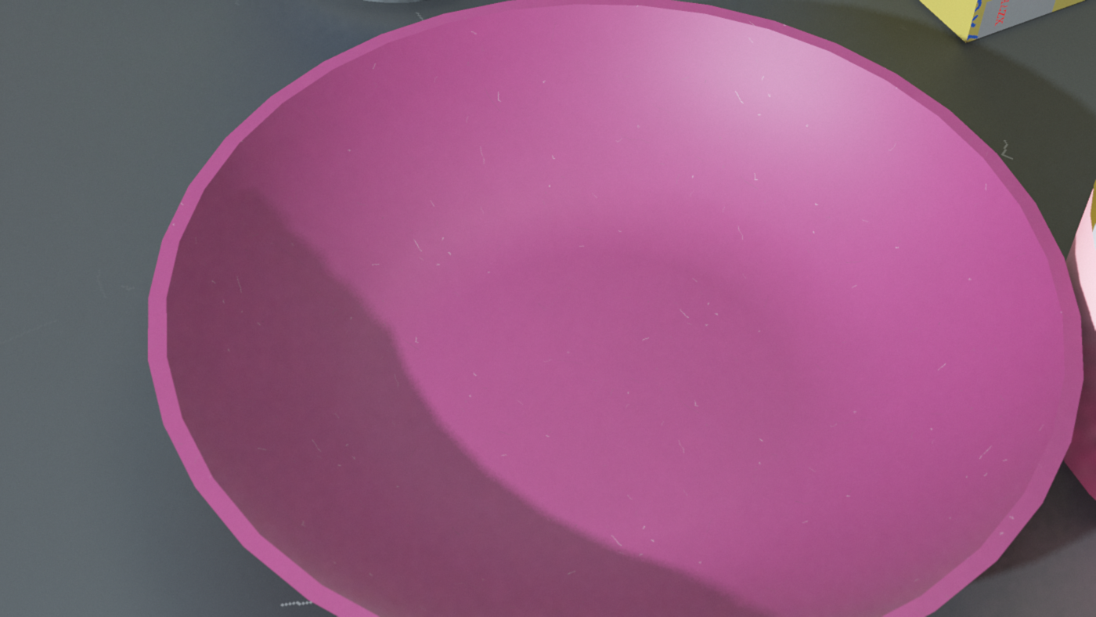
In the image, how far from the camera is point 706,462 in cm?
28.1

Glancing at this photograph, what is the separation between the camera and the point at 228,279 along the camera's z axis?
0.283 meters

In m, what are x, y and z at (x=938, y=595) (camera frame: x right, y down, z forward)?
(0.056, 0.041, 0.230)

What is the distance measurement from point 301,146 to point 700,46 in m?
0.083

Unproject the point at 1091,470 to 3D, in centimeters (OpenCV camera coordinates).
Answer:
(9.5, 2.9, 28.0)

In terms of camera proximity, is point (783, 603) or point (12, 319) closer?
point (783, 603)

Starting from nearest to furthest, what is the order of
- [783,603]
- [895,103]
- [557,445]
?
[783,603] → [557,445] → [895,103]

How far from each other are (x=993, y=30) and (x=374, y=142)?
15.1 cm

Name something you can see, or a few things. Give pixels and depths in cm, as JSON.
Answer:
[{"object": "bowl", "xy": [614, 325], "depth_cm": 30.2}]

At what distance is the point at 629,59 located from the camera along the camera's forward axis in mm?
324

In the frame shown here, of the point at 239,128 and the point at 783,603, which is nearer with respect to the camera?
the point at 783,603

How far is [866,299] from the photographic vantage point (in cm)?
30.1

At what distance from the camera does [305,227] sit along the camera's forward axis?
30.0 centimetres

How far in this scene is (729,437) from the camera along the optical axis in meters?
0.285

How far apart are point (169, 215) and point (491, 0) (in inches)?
3.81

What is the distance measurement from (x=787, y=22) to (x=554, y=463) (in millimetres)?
141

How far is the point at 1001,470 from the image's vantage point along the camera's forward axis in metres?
0.255

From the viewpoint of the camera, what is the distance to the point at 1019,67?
14.23 inches
